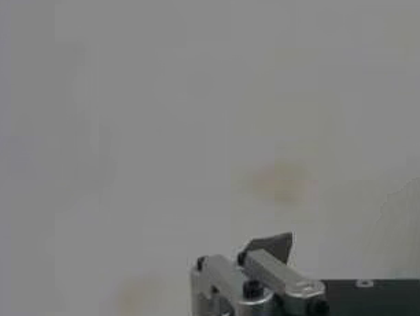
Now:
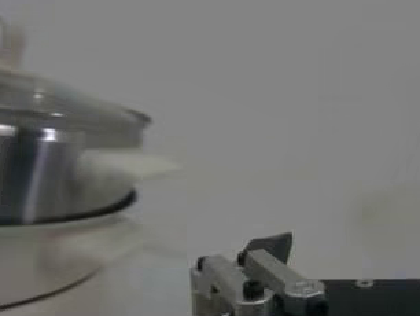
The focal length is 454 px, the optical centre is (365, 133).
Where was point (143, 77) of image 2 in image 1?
out of view
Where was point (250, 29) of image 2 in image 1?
out of view
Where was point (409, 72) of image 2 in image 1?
[180, 136]
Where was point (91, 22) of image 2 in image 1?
out of view
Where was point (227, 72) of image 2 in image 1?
out of view
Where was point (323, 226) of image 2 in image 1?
out of view
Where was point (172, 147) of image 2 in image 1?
out of view
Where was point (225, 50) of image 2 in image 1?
out of view
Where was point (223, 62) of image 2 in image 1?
out of view
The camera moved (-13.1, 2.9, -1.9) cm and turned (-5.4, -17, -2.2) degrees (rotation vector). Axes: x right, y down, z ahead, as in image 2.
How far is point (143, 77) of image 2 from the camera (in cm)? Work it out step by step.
In image 1: out of view, so can't triangulate
Estimated depth ≈ 70.3 cm
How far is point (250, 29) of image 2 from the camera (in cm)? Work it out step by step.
In image 1: out of view, so can't triangulate
Estimated depth ≈ 70.5 cm
